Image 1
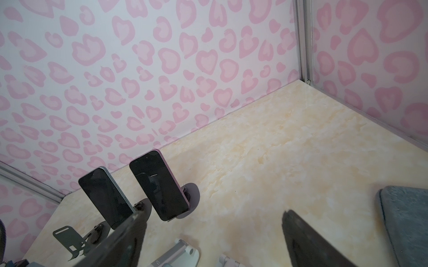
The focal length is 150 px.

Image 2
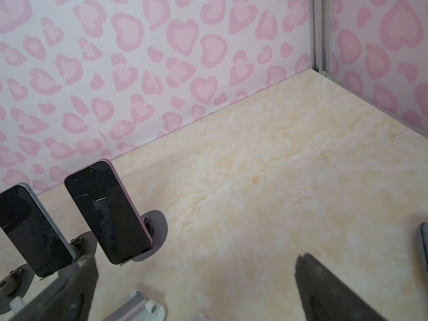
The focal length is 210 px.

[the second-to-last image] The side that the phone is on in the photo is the left.
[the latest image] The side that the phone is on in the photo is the left.
